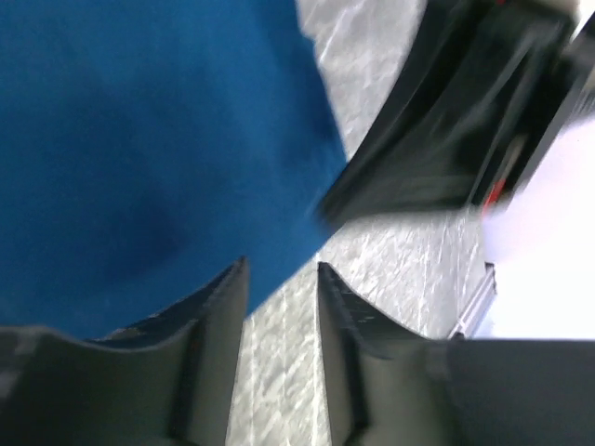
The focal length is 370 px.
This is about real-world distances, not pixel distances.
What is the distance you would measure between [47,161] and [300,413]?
0.951 feet

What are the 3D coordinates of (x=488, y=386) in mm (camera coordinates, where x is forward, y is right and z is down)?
(31, 16, 14)

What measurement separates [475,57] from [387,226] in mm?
284

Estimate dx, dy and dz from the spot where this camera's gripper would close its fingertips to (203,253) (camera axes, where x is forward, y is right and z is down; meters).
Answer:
(0.085, -0.054, 0.000)

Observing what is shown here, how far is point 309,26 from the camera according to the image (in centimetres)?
30.1

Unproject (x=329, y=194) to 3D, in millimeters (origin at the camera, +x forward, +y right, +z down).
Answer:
(195, 18, -16)

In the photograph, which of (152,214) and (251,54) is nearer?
(152,214)

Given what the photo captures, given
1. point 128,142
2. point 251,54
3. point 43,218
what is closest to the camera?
point 43,218

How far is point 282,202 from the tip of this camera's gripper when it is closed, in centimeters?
13.5

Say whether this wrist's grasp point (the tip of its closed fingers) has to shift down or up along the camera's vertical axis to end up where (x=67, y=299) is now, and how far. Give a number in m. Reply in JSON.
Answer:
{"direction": "down", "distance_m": 0.020}

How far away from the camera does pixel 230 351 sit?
0.347 feet

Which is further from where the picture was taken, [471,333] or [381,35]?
[471,333]

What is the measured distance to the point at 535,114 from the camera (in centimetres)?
15.5

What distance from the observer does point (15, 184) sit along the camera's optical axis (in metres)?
0.164

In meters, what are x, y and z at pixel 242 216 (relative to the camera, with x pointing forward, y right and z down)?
(0.254, -0.038, -0.007)

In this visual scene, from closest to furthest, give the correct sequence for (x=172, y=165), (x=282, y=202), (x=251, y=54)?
(x=172, y=165), (x=251, y=54), (x=282, y=202)

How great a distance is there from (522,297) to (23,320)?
0.798 m

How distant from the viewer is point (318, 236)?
0.311 meters

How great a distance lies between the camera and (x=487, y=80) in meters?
0.140

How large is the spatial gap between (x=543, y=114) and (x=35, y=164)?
0.751 feet

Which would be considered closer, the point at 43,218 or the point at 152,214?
the point at 43,218

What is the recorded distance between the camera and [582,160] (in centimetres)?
53.8

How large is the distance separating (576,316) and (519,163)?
2.170ft

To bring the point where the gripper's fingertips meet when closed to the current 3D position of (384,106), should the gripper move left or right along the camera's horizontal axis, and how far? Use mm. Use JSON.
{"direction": "right", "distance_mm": 49}

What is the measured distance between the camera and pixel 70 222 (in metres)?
0.181

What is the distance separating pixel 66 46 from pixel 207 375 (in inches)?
6.93

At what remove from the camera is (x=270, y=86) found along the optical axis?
266 mm
